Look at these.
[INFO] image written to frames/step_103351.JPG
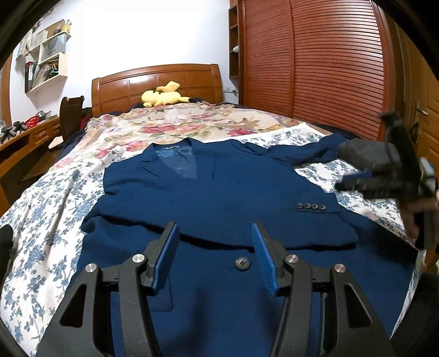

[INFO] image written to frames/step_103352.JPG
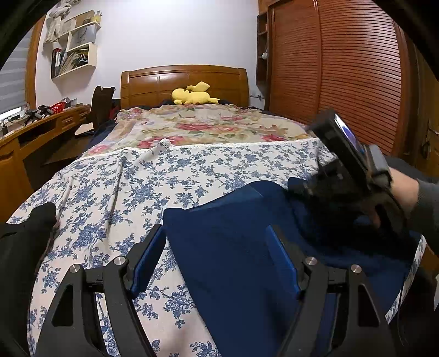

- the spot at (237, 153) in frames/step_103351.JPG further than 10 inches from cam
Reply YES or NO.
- YES.
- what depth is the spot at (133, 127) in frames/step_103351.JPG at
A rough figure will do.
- The camera depth at the spot at (133, 127) in frames/step_103351.JPG is 38 inches.
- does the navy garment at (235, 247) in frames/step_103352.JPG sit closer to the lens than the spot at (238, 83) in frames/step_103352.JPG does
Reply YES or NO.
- YES.
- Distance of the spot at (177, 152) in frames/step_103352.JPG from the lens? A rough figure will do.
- The camera is separated from the spot at (177, 152) in frames/step_103352.JPG by 22 inches.
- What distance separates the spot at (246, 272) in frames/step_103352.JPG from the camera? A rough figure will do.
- Relative to the camera, the spot at (246, 272) in frames/step_103352.JPG sits at a depth of 8 inches.
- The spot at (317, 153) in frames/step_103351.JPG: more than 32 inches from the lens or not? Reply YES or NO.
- NO.
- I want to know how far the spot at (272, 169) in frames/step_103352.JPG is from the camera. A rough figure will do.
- Judging by eye, the spot at (272, 169) in frames/step_103352.JPG is 19 inches from the camera.
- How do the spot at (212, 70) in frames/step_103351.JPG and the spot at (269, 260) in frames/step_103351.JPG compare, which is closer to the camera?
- Between the spot at (269, 260) in frames/step_103351.JPG and the spot at (212, 70) in frames/step_103351.JPG, the nearer to the camera turns out to be the spot at (269, 260) in frames/step_103351.JPG.
